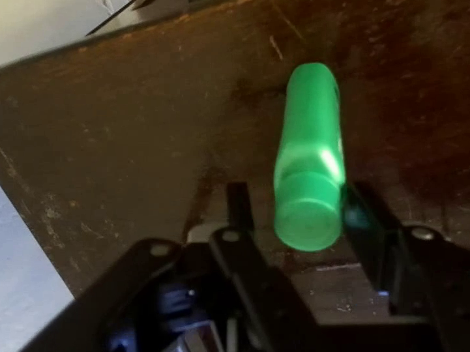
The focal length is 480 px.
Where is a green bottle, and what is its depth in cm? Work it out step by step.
Location: (311, 160)
Opposite edges: (277, 157), (342, 157)
Size in the image = 342 − 277 = 65 px
Actual size ≈ 2.4 cm
Depth = focal length × actual size / size in the image = 480 × 2.4 / 65 = 17.7 cm
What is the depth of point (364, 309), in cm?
31.0
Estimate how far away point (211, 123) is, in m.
0.26
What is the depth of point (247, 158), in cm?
27.0
